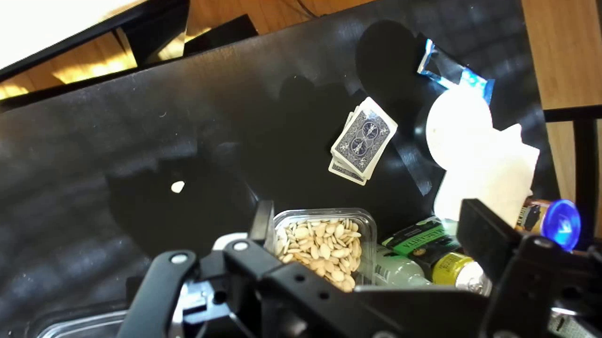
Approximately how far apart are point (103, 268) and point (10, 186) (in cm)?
12.2

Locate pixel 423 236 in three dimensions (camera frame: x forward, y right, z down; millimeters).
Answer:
(464, 161, 87)

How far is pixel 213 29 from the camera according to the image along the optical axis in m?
1.029

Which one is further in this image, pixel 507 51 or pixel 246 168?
pixel 507 51

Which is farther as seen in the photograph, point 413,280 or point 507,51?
point 507,51

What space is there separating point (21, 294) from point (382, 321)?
0.423 metres

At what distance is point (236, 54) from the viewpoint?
0.411 metres

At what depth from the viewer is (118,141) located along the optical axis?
37.3 centimetres

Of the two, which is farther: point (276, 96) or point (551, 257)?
point (276, 96)

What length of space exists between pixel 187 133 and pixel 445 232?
351 millimetres

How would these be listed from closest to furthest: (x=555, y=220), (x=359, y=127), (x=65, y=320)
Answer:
(x=65, y=320) → (x=359, y=127) → (x=555, y=220)

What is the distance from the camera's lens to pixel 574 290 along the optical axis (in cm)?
11.2

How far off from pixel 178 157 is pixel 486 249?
1.115ft

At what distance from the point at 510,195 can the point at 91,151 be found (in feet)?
1.959

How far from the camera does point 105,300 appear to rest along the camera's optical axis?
0.380 metres

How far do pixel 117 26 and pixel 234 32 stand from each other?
70.7cm

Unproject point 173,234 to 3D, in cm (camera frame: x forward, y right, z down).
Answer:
(40.0, -15.0, 7.3)

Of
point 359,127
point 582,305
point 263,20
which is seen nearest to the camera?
point 582,305

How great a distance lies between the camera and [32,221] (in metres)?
0.351

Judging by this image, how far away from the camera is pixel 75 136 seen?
35.9 cm

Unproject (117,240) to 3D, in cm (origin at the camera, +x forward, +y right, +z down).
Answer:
(38.0, -20.4, 7.6)

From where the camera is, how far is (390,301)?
9.2cm

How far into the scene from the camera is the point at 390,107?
49.3 cm
